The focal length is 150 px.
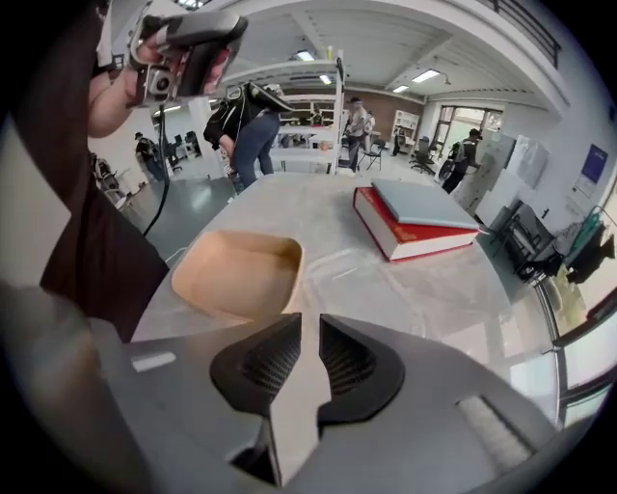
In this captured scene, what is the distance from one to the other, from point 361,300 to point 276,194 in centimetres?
31.4

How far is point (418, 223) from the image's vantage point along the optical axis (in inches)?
8.26

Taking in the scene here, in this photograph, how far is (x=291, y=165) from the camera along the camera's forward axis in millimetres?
3132

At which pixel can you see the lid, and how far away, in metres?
(386,281), 0.199 metres

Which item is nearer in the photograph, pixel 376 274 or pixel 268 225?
pixel 376 274

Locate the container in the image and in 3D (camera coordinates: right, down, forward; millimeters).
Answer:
(237,272), at (-109, 46, 198)

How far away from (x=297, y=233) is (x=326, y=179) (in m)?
0.25

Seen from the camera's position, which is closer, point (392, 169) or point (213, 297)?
point (213, 297)

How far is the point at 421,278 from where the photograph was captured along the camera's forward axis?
20.0 cm

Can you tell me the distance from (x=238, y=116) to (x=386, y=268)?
1401 mm

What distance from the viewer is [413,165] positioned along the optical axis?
3980mm

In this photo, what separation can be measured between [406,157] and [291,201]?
659.5cm

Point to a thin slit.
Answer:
(307, 324)

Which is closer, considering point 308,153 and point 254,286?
point 254,286

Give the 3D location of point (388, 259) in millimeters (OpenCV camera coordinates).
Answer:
(128, 29, 225)

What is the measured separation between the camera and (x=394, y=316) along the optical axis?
0.16 m

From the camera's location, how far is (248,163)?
1.21 meters

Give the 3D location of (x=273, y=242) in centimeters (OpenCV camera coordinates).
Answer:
(-5.5, 0.2, 20.4)

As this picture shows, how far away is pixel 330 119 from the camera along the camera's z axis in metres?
4.74

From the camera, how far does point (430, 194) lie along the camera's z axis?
27.1 centimetres
